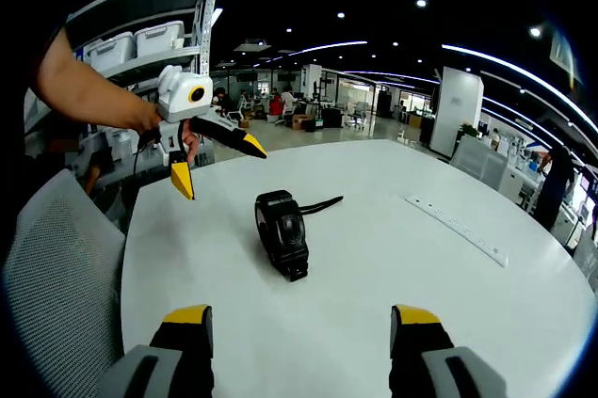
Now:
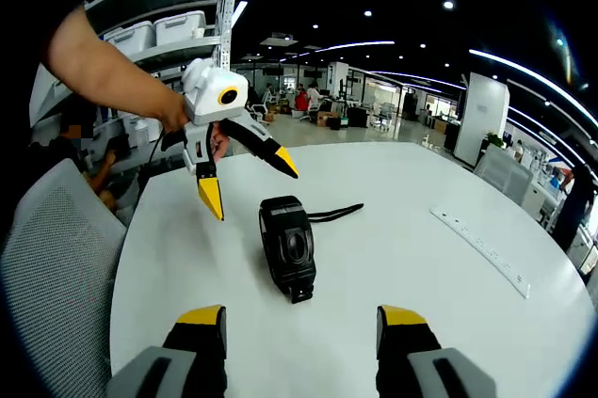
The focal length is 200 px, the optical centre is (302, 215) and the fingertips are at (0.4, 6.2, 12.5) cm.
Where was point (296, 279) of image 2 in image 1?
[292, 259]
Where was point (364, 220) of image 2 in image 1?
[345, 211]
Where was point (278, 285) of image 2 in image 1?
[276, 267]
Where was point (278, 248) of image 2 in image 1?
[276, 233]
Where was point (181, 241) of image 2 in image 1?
[179, 243]
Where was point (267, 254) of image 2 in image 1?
[264, 242]
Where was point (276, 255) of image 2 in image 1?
[274, 239]
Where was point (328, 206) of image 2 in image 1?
[312, 200]
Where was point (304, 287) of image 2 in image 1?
[300, 266]
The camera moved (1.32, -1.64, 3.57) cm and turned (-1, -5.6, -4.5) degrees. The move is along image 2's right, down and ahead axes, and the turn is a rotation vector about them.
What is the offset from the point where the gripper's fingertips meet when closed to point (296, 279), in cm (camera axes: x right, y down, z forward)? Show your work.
Match in image 1: (292, 259)
Lens distortion: small
Corrected for the turn = (292, 259) rotated by (1, 5.6, 4.5) degrees = (308, 255)
Shift in y = 255 - 279 = -24 px
Pixels from centre = 255 - 215 = 40 px
Depth = (focal length * move down - pixels from centre * move ahead) / shift = (200 * (-1.64) - 40 * 3.57) / (-24) = (-328 - 142.8) / (-24) = -470.8 / (-24) = 19.6 cm
Right of the camera ≈ -0.6 cm
Down from the camera ≈ 6.6 cm
Offset = (right, down, depth) - fingertips = (-0.6, 6.6, 19.6) - (0.4, 6.2, 12.5) = (-1.0, 0.4, 7.1) cm
Between the fingers? no
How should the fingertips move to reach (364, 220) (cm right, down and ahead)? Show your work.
Match in image 1: (345, 211)
Lens distortion: small
Corrected for the turn = (345, 211) rotated by (1, 5.6, 4.5) degrees = (366, 212)
Shift in y = 212 - 220 = -8 px, too small to triangulate
Estimated depth ≈ 32.0 cm
Right of the camera ≈ 10.4 cm
Down from the camera ≈ 0.8 cm
Offset = (right, down, depth) - fingertips = (10.4, 0.8, 32.0) - (0.4, 6.2, 12.5) = (10.0, -5.4, 19.5) cm
Between the fingers? no
